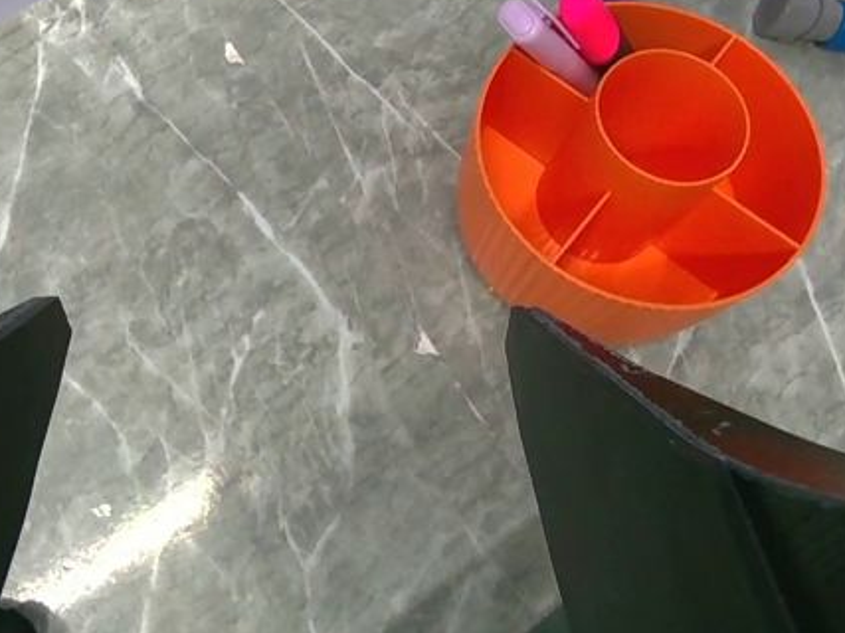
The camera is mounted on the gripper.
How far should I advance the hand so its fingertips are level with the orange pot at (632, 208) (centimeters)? Something like 13.3 cm.
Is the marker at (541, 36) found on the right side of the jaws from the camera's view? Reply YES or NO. YES
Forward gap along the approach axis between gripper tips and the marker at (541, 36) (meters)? Something like 0.185 m.
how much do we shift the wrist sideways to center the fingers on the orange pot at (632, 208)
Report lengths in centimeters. Roughly 13.7 cm right for the orange pot at (632, 208).
